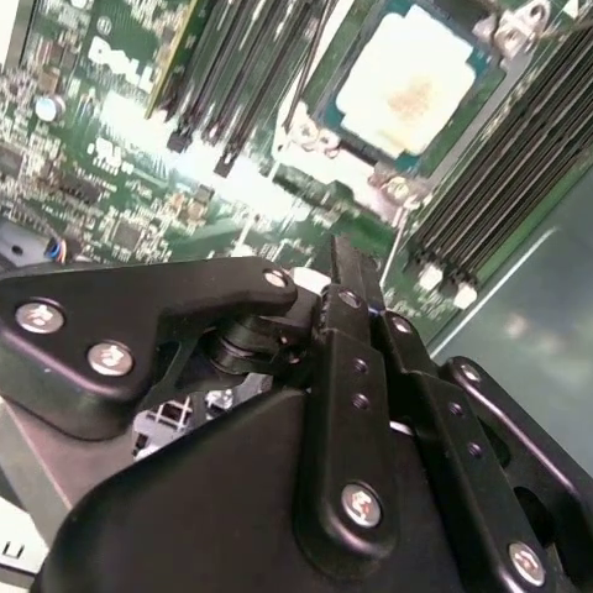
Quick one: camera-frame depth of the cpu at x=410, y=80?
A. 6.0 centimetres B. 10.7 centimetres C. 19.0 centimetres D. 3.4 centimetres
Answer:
C. 19.0 centimetres
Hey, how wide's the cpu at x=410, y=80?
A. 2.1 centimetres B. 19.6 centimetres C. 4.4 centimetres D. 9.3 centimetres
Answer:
C. 4.4 centimetres
